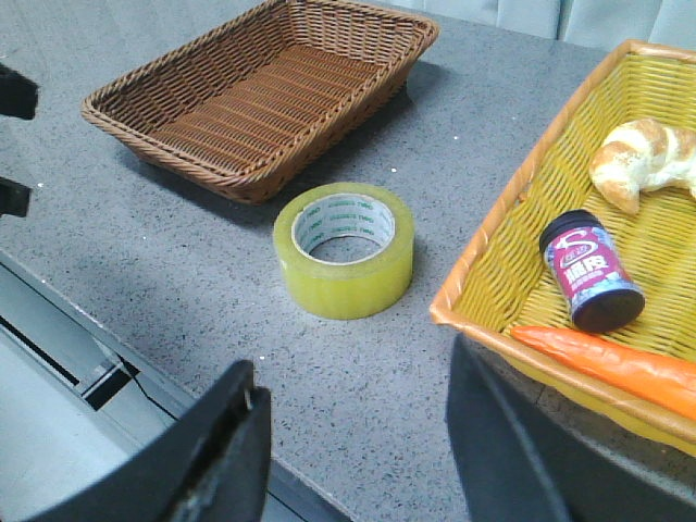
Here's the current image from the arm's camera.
width check, the dark can vs 0.8 in: is it wider
True or false?
True
Verify: width of the tape > 3 in? True or false?
True
